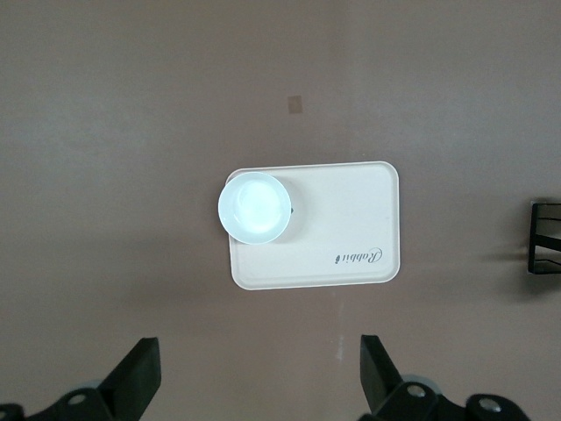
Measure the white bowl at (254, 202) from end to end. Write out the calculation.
Real size ≈ 12.1 cm
Edge pixels: (218, 208), (291, 208)
Size in pixels = 291 - 218 = 73 px
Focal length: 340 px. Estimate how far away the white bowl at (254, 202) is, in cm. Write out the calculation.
Depth = focal length * real size / size in pixels = 340 * 12.1 / 73 = 56.4 cm
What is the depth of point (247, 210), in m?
0.594
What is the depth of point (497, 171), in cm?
60.5
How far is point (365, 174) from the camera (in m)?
0.603
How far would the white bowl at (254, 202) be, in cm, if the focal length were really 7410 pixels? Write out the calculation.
Depth = focal length * real size / size in pixels = 7410 * 12.1 / 73 = 1228.2 cm
